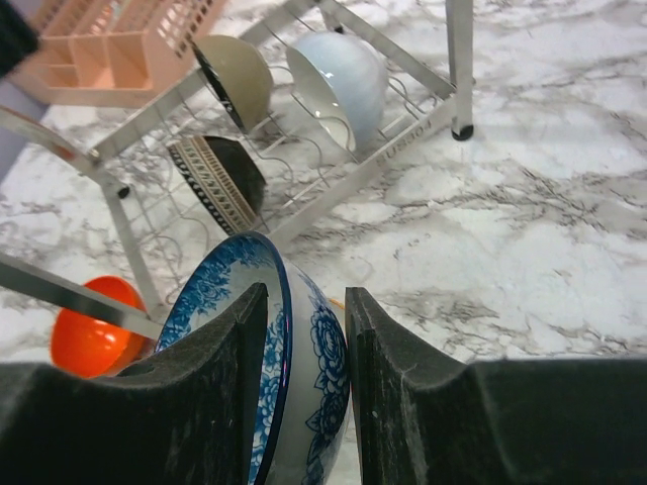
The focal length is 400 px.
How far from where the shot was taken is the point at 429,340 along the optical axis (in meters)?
0.360

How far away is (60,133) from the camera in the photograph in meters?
0.687

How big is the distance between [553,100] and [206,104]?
458 mm

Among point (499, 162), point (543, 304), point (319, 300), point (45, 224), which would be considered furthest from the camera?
point (45, 224)

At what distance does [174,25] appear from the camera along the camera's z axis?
60.2 cm

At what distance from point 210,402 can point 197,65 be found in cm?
67.5

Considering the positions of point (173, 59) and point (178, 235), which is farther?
point (173, 59)

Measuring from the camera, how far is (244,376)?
0.103m

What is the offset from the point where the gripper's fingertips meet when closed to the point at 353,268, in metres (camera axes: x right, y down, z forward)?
(0.035, 0.006, 0.262)

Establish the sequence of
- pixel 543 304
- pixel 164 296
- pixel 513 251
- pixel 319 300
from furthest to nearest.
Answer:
1. pixel 164 296
2. pixel 513 251
3. pixel 543 304
4. pixel 319 300

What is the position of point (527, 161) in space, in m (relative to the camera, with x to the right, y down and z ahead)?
(0.203, -0.084, 0.399)

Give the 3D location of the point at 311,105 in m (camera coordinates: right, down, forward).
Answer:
(-0.015, -0.155, 0.443)

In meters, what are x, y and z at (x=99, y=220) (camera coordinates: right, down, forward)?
(-0.323, -0.034, 0.564)

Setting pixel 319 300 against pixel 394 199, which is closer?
pixel 319 300

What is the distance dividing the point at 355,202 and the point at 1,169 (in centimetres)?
67.1

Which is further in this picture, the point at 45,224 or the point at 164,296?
the point at 45,224

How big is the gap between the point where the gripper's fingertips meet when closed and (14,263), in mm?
241

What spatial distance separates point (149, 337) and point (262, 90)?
297 mm

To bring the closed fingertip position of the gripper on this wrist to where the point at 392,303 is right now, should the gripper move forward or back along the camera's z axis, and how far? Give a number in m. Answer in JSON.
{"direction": "forward", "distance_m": 0.234}

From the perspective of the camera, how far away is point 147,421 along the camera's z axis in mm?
50

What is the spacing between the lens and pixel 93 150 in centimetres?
50.7

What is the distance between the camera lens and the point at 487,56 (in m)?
0.466

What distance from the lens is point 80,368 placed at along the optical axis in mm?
420

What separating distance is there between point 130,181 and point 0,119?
0.623 ft

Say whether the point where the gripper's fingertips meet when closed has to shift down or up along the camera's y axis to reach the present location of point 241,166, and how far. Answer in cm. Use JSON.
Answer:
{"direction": "up", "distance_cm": 9.1}

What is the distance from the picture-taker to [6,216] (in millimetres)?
639

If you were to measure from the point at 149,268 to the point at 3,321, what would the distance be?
9.45 inches
